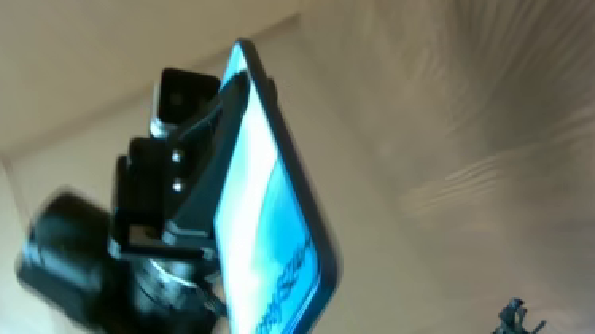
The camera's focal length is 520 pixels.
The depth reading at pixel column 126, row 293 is 13.0 inches.
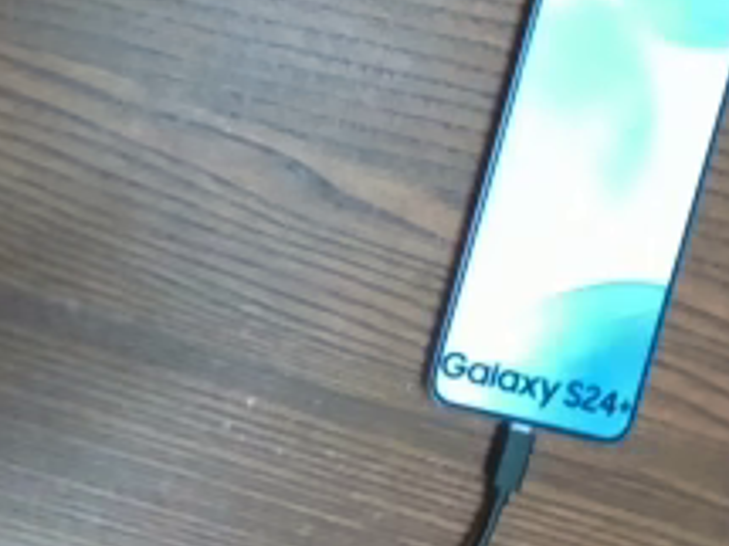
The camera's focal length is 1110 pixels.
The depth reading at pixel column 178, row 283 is 13.6 inches.
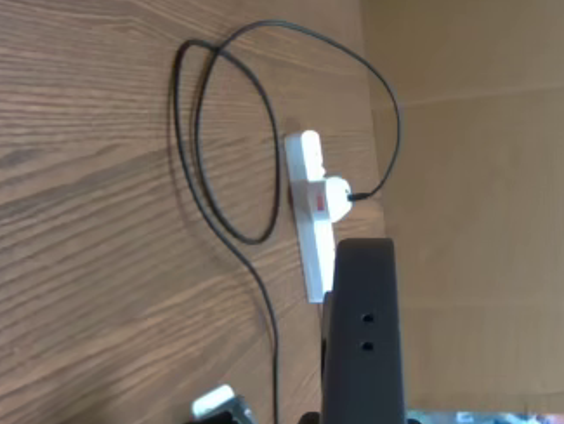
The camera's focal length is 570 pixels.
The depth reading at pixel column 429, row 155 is 39.1 inches.
